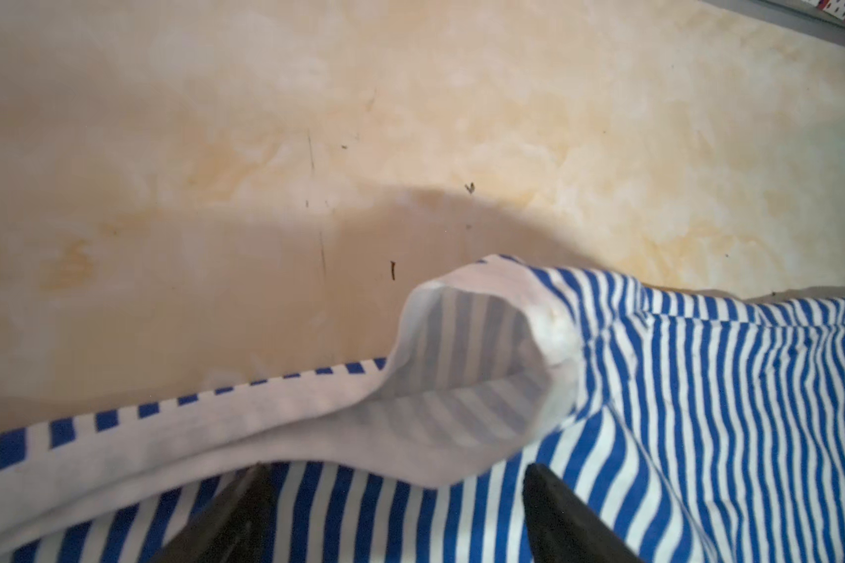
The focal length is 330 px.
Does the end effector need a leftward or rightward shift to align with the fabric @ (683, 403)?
Going by the photo, right.
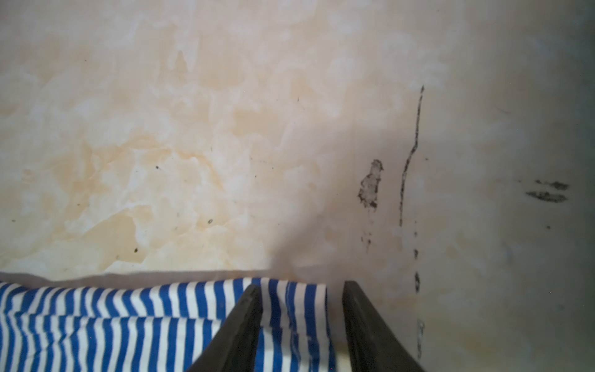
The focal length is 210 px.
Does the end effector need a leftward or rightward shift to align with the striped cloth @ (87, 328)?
Going by the photo, left.
